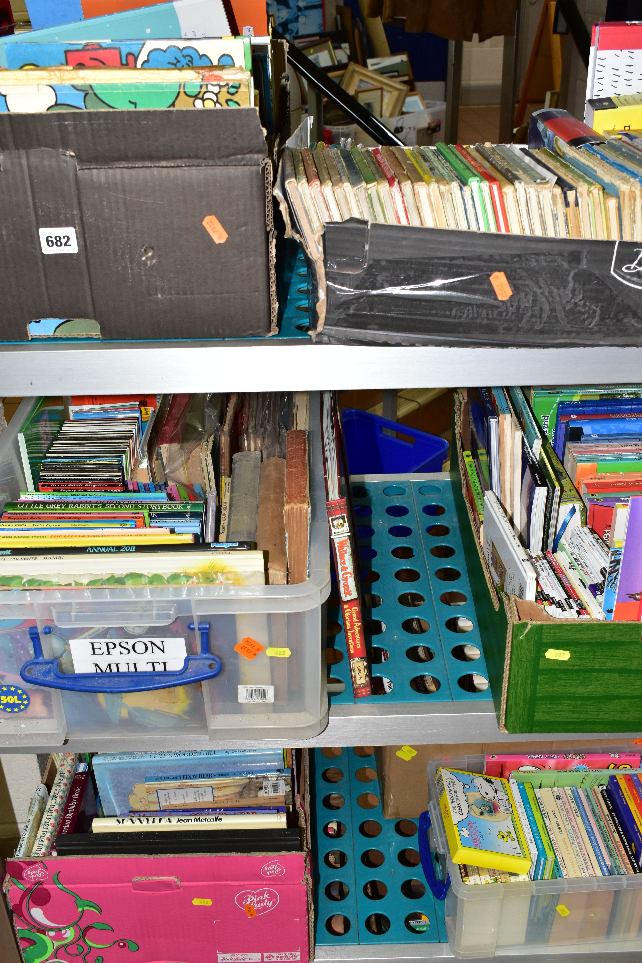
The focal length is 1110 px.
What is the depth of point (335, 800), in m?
1.307
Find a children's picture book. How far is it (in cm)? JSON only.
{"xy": [481, 821], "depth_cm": 112.9}
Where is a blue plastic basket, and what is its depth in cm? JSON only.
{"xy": [388, 446], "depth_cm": 176.3}
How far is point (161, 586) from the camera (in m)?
0.908
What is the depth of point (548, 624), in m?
0.925
